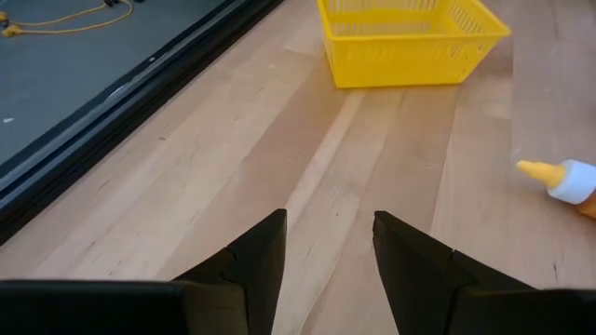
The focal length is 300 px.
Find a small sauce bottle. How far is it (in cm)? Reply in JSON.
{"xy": [568, 178], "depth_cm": 19.2}
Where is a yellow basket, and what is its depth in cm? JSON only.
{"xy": [402, 42], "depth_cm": 24.1}
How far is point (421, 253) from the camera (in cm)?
7.2
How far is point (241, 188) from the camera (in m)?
0.214
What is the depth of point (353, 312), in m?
0.164
